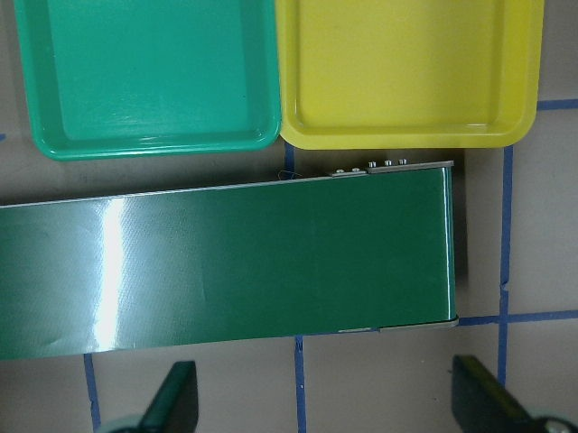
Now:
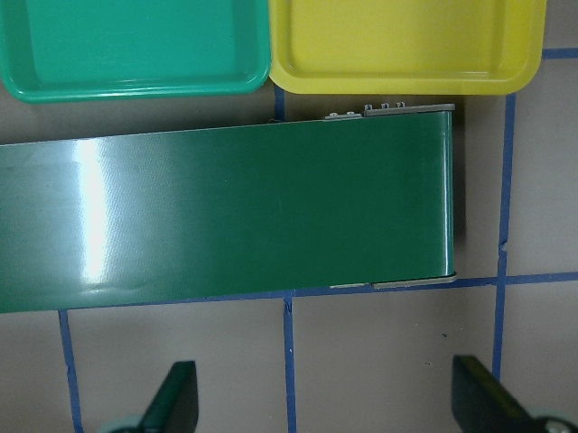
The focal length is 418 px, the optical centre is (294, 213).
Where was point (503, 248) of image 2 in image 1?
[504, 288]
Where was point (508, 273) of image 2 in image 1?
[509, 312]
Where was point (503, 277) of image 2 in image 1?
[505, 315]
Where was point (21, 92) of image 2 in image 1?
[51, 151]
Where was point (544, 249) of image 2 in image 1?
[544, 288]
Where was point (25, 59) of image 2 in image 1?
[55, 120]
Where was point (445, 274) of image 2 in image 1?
[448, 318]
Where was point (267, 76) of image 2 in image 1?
[278, 134]
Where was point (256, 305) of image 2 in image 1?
[268, 343]
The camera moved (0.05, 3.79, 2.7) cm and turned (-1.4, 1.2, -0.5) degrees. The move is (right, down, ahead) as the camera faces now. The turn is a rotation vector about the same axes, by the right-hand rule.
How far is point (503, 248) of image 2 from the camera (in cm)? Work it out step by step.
In image 1: (504, 288)
Lens distortion: small
Without the rotation = (504, 288) rotated by (1.4, -1.2, 0.5) degrees = (492, 279)
Shift in y = 279 − 248 = 31 px
Pixels from centre = 279 − 213 = 66 px
Depth = (focal length × move down − pixels from centre × move ahead) / shift = (418 × 3.79 − 66 × 2.7) / 31 = (1584.22 − 178.2) / 31 = 1406.02 / 31 = 45.4 cm
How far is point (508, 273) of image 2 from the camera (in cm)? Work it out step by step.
In image 1: (509, 312)
Lens distortion: small
Without the rotation = (509, 312) rotated by (1.4, -1.2, 0.5) degrees = (496, 302)
Shift in y = 302 − 273 = 29 px
Pixels from centre = 302 − 213 = 89 px
Depth = (focal length × move down − pixels from centre × move ahead) / shift = (418 × 3.79 − 89 × 2.7) / 29 = (1584.22 − 240.3) / 29 = 1343.92 / 29 = 46.3 cm
